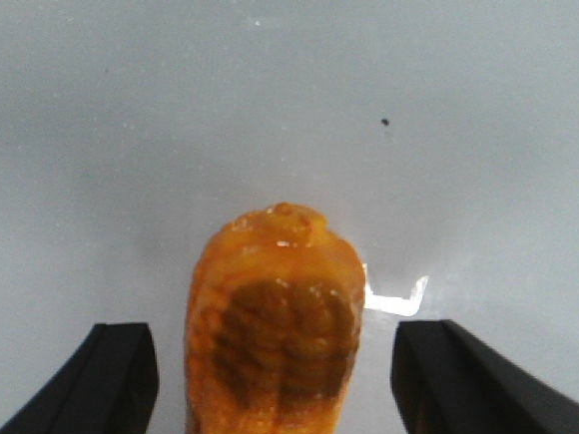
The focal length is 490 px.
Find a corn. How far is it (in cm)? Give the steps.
Position in the image: (276, 303)
Edge pixels: (185, 340), (357, 342)
Apparent size = √((357 - 185)² + (342 - 340)²) = 172 px
True size ≈ 4.0 cm
Depth = focal length · true size / apparent size = 490 · 4.0 / 172 = 11.4 cm
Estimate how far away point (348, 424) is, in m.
0.162
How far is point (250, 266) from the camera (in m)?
0.107
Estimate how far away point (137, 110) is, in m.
0.134
